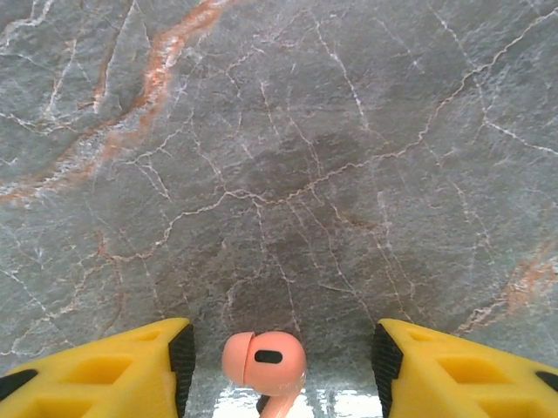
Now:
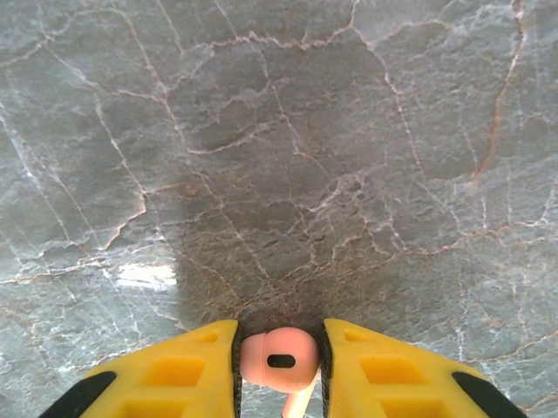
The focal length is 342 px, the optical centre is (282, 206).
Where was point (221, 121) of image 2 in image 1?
out of view
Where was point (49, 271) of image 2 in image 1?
out of view
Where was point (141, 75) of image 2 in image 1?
out of view
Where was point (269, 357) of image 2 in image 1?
moved
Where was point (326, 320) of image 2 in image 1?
on the gripper
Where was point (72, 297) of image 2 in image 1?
out of view
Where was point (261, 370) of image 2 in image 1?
moved
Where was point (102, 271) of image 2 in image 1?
out of view
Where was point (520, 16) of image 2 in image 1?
out of view
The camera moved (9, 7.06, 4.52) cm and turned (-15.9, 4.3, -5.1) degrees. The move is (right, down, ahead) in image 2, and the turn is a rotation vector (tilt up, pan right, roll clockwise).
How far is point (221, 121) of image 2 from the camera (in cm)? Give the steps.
In image 1: out of view, so can't triangulate
Estimated depth ≈ 7.3 cm
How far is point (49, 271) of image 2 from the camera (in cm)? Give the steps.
In image 1: out of view, so can't triangulate
Estimated depth ≈ 8.6 cm
